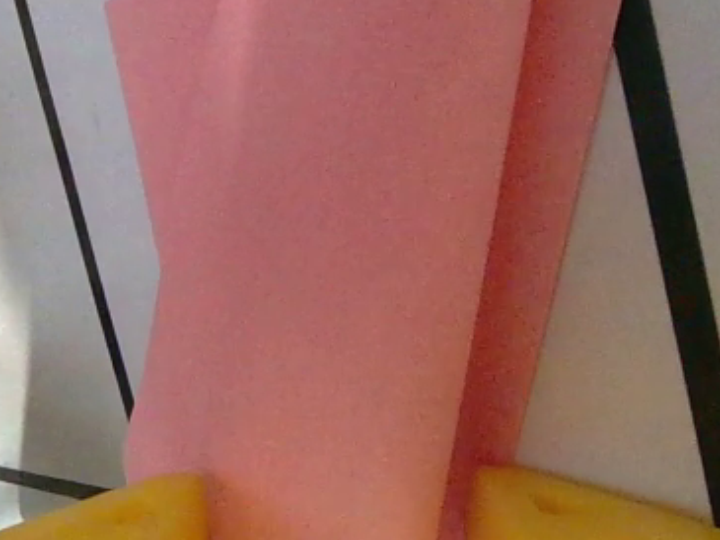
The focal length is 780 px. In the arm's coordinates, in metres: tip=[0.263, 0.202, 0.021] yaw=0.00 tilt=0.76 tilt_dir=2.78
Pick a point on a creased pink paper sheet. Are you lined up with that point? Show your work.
Creased pink paper sheet: pixel (320, 79)
Going straight down, the gripper lands at: (334, 512)
Error right in the picture ≈ 0.002 m
Error up in the picture ≈ 0.051 m
Picture right, in the arm's axes = (cos(yaw), sin(yaw)) = (cos(0.00), sin(0.00)) = (1.000, 0.000)
Picture up, in the arm's axes = (-sin(yaw), cos(yaw)) = (0.000, 1.000)
Move = error right * picture right + error up * picture up = 0.002 * (1.000, 0.000) + 0.051 * (0.000, 1.000) = (0.002, 0.051) m
Goal = tip + move = (0.263, 0.202) + (0.002, 0.051) = (0.265, 0.253) m
Length of the move = sqrt(0.002^2 + 0.051^2) = 0.051 m
Lined up (within 0.02 m)? 0.051 >= 0.02, so no
